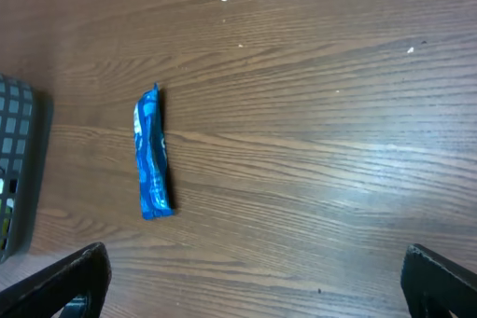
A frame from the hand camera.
Query: Does the end effector need a leftward or rightward shift to align with the blue packet at pixel [149, 141]?
Result: Left for the blue packet at pixel [149, 141].
Query: What's the approach distance from the fingertips to the blue packet at pixel [149, 141]? No need to be exact.
Result: That'd be 33 cm.
